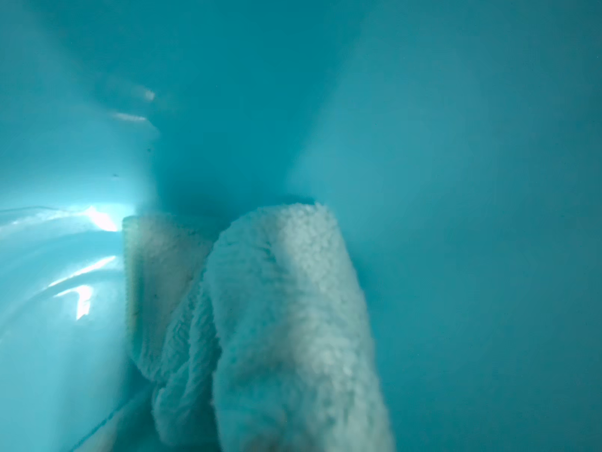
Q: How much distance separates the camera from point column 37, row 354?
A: Around 9.5 cm.
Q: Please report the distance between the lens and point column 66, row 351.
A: Around 10.2 cm.
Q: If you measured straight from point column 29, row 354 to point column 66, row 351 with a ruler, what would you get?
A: Around 1.2 cm.
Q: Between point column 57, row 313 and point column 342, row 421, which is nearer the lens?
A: Point column 342, row 421.
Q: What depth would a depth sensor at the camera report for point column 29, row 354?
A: Around 9.4 cm.
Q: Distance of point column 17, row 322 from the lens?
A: Around 9.1 cm.
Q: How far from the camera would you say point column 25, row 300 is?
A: Around 9.2 cm.
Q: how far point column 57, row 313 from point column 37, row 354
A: Around 1.6 cm.
